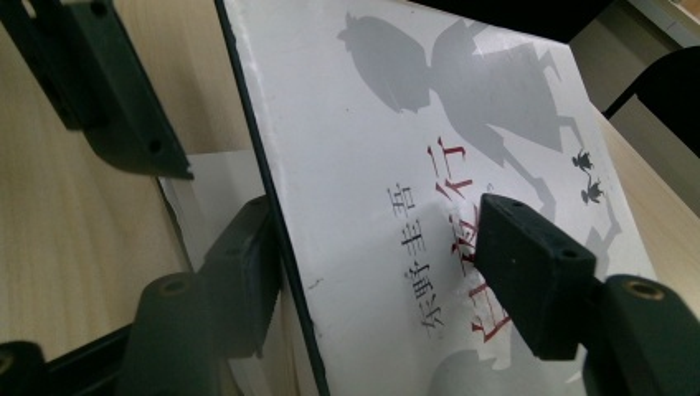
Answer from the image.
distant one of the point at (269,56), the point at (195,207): the point at (195,207)
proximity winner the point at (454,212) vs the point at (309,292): the point at (309,292)
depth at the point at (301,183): 2.9 in
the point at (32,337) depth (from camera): 4.0 in
